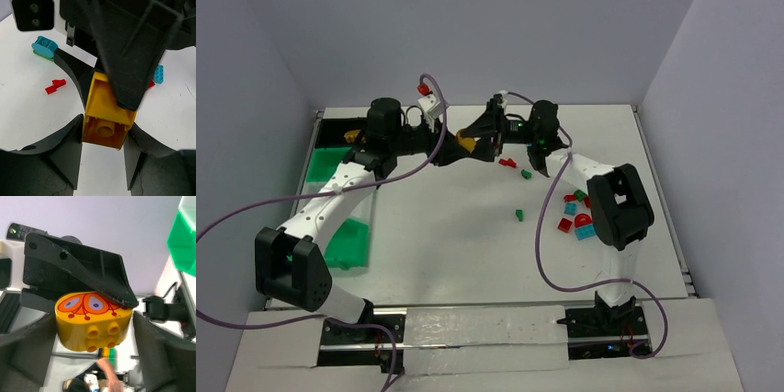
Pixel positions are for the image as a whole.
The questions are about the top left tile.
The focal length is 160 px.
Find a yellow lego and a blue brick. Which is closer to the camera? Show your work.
Yellow lego: at (106, 118), depth ≈ 10.8 cm
Blue brick: at (158, 74), depth ≈ 51.8 cm
Comparison: 10.8 < 51.8
Closer to the camera: yellow lego
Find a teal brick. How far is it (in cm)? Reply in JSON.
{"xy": [44, 45], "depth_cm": 42.5}
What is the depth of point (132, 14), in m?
0.11
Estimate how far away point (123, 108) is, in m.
0.10
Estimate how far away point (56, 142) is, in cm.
8.3
